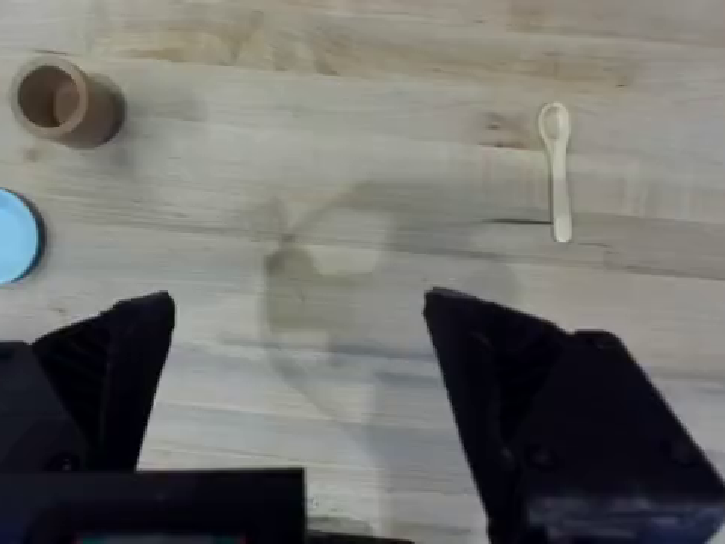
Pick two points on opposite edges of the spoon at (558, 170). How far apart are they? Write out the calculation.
Real size ≈ 11.2 cm
Edges: (551, 103), (567, 241)
Size in pixels = √((567 - 551)² + (241 - 103)²) = 139 px
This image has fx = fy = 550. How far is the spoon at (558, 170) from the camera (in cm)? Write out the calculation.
Distance = focal length · real size / size in pixels = 550 · 11.2 / 139 = 44.3 cm
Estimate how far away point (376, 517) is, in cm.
46.9
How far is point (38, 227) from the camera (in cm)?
45.0
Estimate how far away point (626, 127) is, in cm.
44.2
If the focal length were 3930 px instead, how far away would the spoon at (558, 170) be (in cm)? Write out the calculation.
Distance = focal length · real size / size in pixels = 3930 · 11.2 / 139 = 316.7 cm
